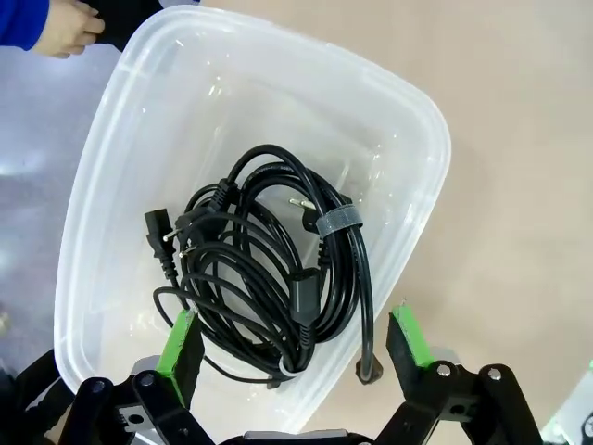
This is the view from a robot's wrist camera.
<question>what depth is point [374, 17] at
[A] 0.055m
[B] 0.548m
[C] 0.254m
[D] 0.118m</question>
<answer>[C]</answer>
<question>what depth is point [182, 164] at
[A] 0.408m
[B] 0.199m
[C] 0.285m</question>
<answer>[C]</answer>
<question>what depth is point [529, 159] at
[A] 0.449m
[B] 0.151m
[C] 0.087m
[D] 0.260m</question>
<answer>[D]</answer>
